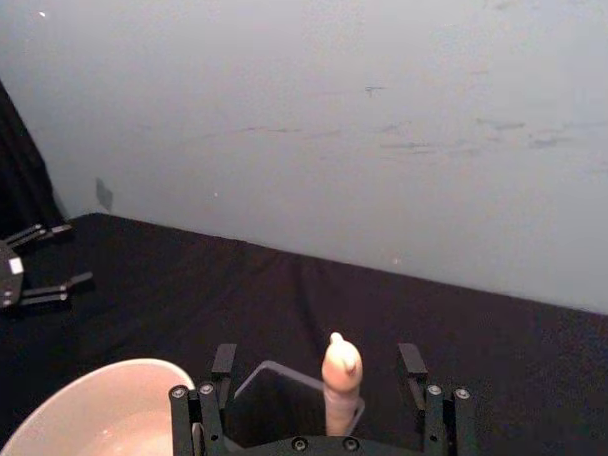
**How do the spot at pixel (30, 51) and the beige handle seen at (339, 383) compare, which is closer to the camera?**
Should be the beige handle seen at (339, 383).

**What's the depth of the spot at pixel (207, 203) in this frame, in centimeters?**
62.7 cm from the camera.

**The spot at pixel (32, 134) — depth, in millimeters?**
839 mm or so.

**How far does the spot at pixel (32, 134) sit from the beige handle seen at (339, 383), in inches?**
About 37.2 in.

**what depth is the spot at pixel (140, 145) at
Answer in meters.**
Close to 0.651 m.

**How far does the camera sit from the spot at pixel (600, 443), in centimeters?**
About 27.0 cm from the camera.

